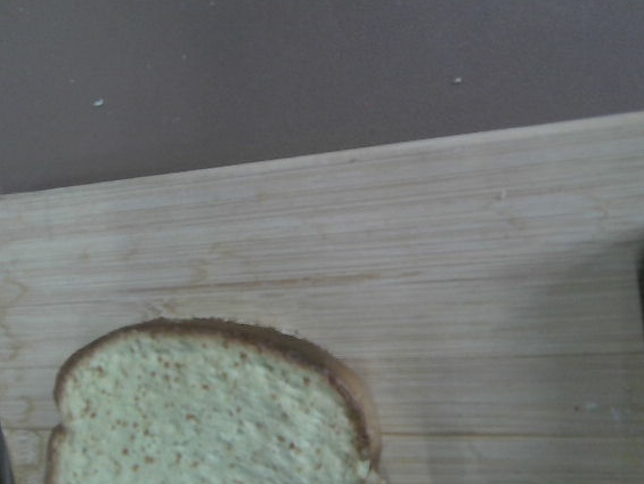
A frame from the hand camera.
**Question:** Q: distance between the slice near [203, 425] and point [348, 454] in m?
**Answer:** 0.045 meters

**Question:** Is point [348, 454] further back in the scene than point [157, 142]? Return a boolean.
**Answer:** false

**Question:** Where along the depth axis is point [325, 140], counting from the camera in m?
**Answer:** 0.180 meters

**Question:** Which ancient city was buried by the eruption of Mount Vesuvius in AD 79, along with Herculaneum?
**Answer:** Pompeii was buried by that eruption.

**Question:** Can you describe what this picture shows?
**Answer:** The picture looks down at a speckled piece of bread with a brown crust, partly cut off by the bottom edge, on a wooden board set against a greyish-brown surface with a few crumbs.

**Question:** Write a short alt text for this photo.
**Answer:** A slice of brown-crusted bread lies on a pale wooden board beside a plain dark surface.

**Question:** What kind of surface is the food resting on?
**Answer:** It is resting on a light wooden board with visible grain.

